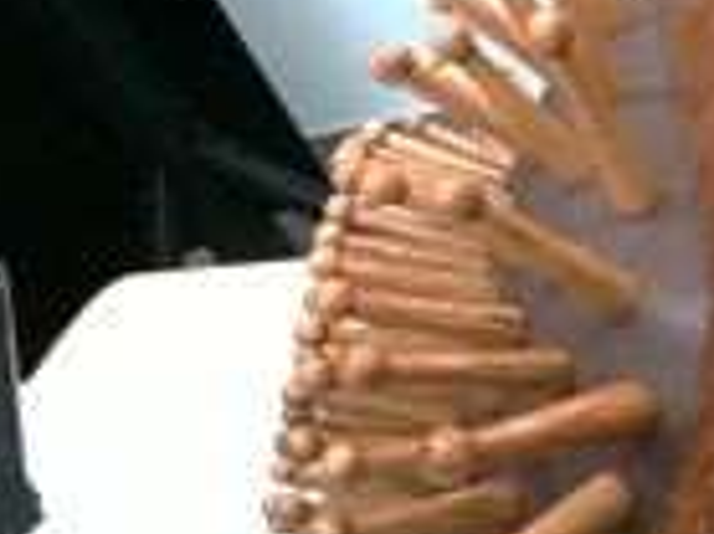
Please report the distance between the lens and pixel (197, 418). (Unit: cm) 45.3 centimeters.
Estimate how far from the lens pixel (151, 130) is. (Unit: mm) 1500 millimeters.
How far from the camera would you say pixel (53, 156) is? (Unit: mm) 1529 millimeters.
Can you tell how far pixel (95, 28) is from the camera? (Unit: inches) 56.5 inches.
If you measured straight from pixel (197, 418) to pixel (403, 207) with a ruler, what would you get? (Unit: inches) 14.9 inches.
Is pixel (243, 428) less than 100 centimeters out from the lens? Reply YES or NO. YES.
